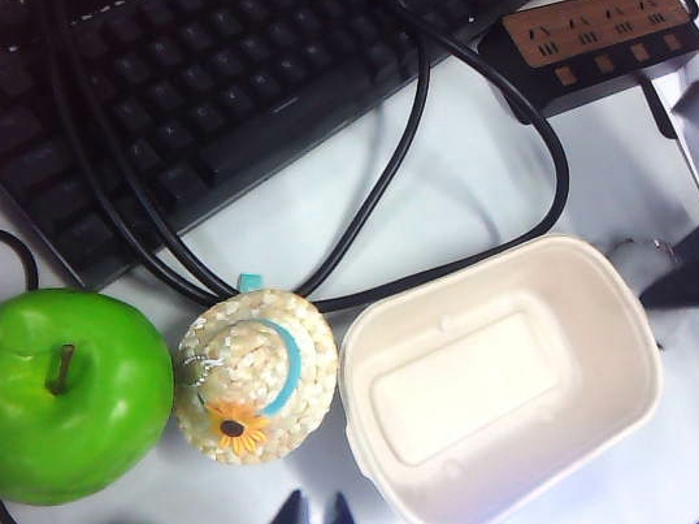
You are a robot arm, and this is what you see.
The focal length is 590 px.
distance from camera to the power strip at pixel (599,27) = 43.6 centimeters
nearest to cam (the box at pixel (468,386)|the straw hat at pixel (256,373)) = the straw hat
true distance the straw hat at pixel (256,373) to pixel (254,445) = 3.2 centimeters
